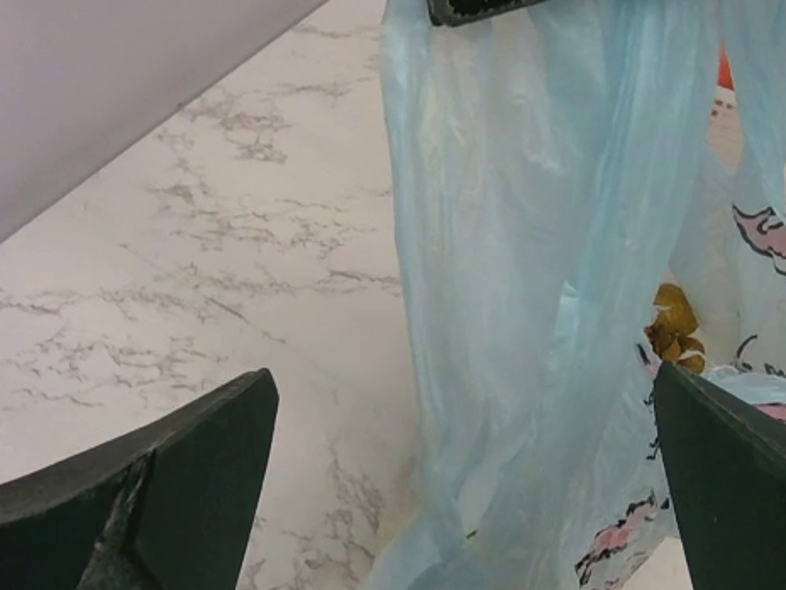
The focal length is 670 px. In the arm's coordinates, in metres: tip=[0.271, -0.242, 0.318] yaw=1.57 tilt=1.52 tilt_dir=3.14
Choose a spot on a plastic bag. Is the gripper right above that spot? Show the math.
Plastic bag: at (563, 180)
Spot straight below the gripper: (461, 383)
Error right in the picture ≈ 0.019 m
Error up in the picture ≈ 0.010 m
Picture right, in the arm's axes = (cos(yaw), sin(yaw)) = (cos(1.57), sin(1.57)) = (0.001, 1.000)
Picture up, in the arm's axes = (-sin(yaw), cos(yaw)) = (-1.000, 0.001)
Move = error right * picture right + error up * picture up = 0.019 * (0.001, 1.000) + 0.010 * (-1.000, 0.001) = (-0.010, 0.019) m
Target = tip + move = (0.271, -0.242) + (-0.010, 0.019) = (0.261, -0.223) m
Distance to move = sqrt((-0.010)^2 + 0.019^2) = 0.021 m
Lined up (within 0.02 m)? 0.021 >= 0.02, so no
